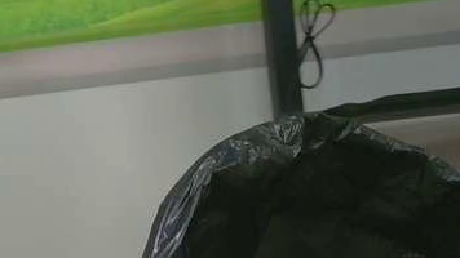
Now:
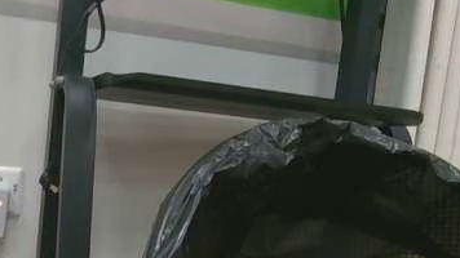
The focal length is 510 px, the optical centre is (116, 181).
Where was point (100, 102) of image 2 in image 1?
hidden
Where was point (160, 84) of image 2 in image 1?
[409, 101]
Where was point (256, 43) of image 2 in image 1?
out of view
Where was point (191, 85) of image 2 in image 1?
[441, 95]
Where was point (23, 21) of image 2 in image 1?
[226, 74]
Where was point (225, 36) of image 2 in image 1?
[427, 36]
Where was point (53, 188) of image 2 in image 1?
hidden
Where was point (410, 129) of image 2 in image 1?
out of view
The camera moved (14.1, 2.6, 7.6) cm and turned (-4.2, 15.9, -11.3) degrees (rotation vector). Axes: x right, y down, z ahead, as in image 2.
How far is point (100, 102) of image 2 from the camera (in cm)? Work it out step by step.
Match in image 1: hidden, so can't triangulate
Depth by eye ≈ 91.4 cm
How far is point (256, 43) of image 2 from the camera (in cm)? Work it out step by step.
Match in image 1: out of view, so can't triangulate
Depth by eye ≈ 96.8 cm
